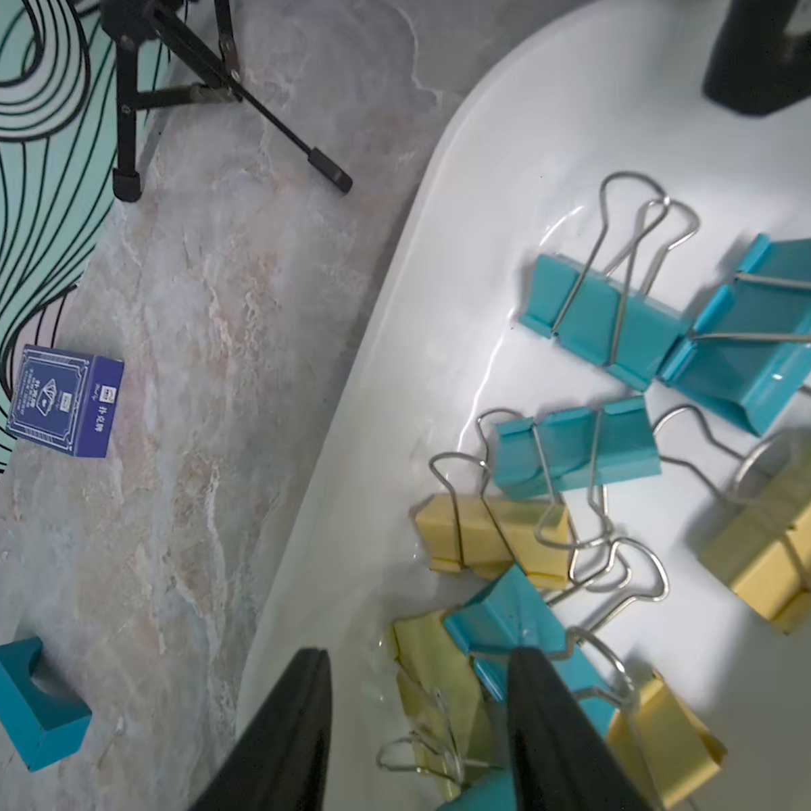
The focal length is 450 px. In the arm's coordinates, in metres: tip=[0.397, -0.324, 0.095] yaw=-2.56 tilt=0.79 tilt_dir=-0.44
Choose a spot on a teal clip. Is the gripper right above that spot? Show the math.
Teal clip: at (506, 619)
Going straight down, the gripper lands at: (505, 609)
Offset right in the picture ≈ 0.000 m
Offset up in the picture ≈ -0.004 m
Picture right, in the arm's axes = (cos(yaw), sin(yaw)) = (cos(-2.56), sin(-2.56)) = (-0.836, -0.549)
Picture up, in the arm's axes = (-sin(yaw), cos(yaw)) = (0.549, -0.836)
Move = offset right × picture right + offset up × picture up = 0.000 × (-0.836, -0.549) + (-0.004) × (0.549, -0.836) = (-0.002, 0.003) m
Goal = tip + move = (0.397, -0.324) + (-0.002, 0.003) = (0.395, -0.321) m
Length of the move = √((-0.002)² + 0.003²) = 0.004 m
Lined up (within 0.02 m)? 0.004 < 0.02, so yes
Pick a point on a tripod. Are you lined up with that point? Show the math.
Tripod: at (169, 92)
Going straight down, the gripper lands at: (505, 609)
Offset right in the picture ≈ -0.182 m
Offset up in the picture ≈ 0.249 m
Picture right, in the arm's axes = (cos(yaw), sin(yaw)) = (cos(-2.56), sin(-2.56)) = (-0.836, -0.549)
Picture up, in the arm's axes = (-sin(yaw), cos(yaw)) = (0.549, -0.836)
Move = offset right × picture right + offset up × picture up = -0.182 × (-0.836, -0.549) + 0.249 × (0.549, -0.836) = (0.289, -0.108) m
Goal = tip + move = (0.397, -0.324) + (0.289, -0.108) = (0.686, -0.432) m
Length of the move = √(0.289² + (-0.108)²) = 0.309 m
Lined up (within 0.02 m)? 0.309 ≥ 0.02, so no
